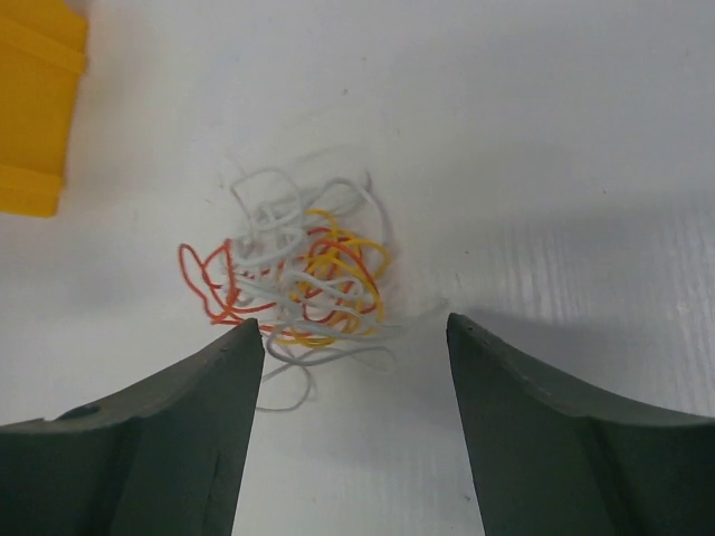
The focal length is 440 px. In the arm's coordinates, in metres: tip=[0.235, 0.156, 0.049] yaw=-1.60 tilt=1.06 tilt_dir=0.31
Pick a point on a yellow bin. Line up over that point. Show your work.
Yellow bin: pixel (43, 36)
Spot straight below the gripper: (403, 322)
Error right in the picture: about -0.236 m
Error up in the picture: about 0.184 m
Picture right, in the arm's axes = (cos(yaw), sin(yaw)) = (cos(-1.60), sin(-1.60)) = (-0.029, -1.000)
Picture up, in the arm's axes = (-sin(yaw), cos(yaw)) = (1.000, -0.029)
Move = error right * picture right + error up * picture up = -0.236 * (-0.029, -1.000) + 0.184 * (1.000, -0.029) = (0.191, 0.231) m
Goal = tip + move = (0.235, 0.156) + (0.191, 0.231) = (0.426, 0.387) m
Distance to move = sqrt(0.191^2 + 0.231^2) = 0.300 m
Lined up already (within 0.02 m)? 0.300 >= 0.02, so no
